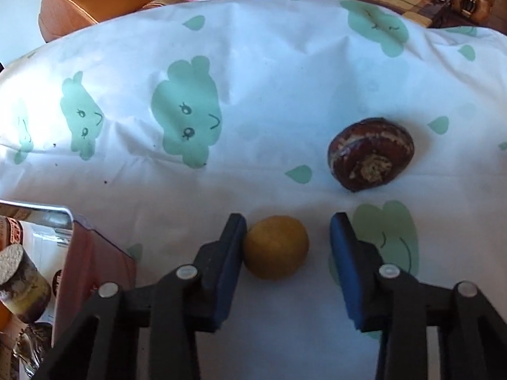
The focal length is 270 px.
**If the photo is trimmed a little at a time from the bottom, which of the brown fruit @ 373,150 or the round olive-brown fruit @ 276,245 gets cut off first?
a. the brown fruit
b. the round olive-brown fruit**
b

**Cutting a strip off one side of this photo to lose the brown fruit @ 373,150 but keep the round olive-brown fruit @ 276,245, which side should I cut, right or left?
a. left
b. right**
b

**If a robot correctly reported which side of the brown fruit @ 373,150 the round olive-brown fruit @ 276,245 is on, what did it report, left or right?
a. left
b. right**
a

